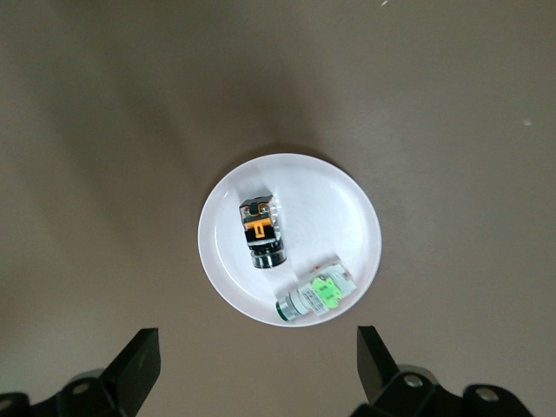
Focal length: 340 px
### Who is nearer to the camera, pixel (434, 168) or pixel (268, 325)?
Pixel (434, 168)

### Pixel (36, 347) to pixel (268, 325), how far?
Approx. 0.307m

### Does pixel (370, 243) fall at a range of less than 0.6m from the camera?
Yes

